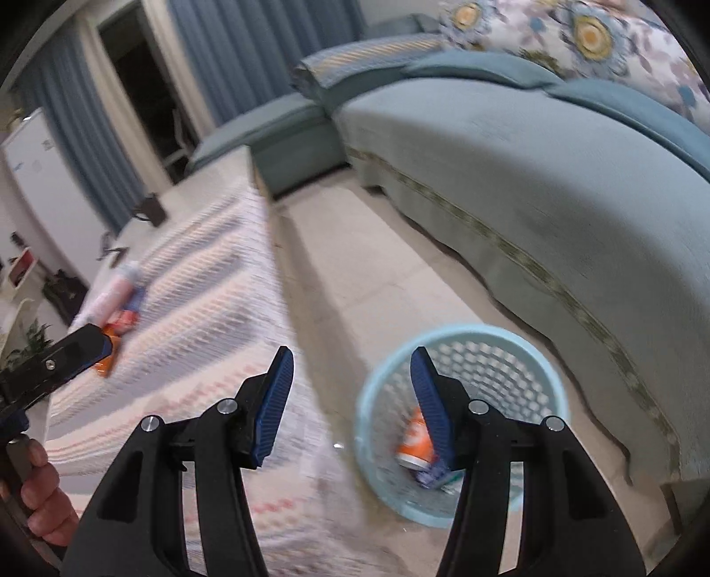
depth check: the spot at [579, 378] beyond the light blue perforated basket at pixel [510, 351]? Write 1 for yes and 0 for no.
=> 1
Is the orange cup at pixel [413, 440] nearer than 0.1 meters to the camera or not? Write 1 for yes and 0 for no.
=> 0
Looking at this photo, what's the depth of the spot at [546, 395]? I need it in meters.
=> 0.273 meters.
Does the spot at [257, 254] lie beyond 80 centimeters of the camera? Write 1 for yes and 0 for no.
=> 0
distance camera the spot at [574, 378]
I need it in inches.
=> 17.5 inches.
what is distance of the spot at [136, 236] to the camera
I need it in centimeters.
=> 70.1 centimeters.
